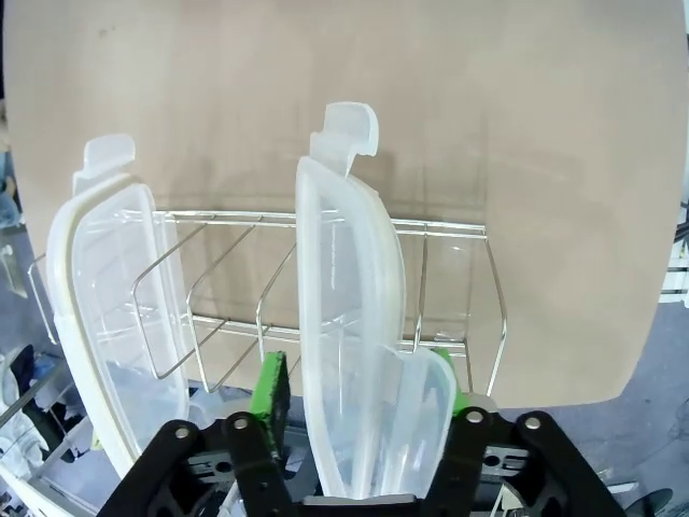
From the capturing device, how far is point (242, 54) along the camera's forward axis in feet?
0.726

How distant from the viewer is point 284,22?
8.21 inches

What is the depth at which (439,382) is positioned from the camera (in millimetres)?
96

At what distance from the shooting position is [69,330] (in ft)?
0.395

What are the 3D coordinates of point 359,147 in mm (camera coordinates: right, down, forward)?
(4, -34, 114)

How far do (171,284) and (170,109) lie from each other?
0.423 feet

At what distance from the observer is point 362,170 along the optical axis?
239 millimetres

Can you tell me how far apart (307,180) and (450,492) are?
0.159 meters

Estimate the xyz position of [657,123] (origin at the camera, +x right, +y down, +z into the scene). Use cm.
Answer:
(20.3, -8.9, 18.3)

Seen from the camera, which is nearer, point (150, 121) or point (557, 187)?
point (557, 187)

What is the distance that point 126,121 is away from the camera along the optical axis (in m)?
0.255

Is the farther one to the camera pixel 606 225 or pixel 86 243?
pixel 606 225

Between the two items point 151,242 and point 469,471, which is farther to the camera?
point 151,242

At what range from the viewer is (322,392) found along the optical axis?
0.822 ft

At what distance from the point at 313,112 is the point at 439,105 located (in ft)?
0.252

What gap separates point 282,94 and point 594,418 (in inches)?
66.73

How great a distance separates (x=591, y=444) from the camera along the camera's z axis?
134.9 cm
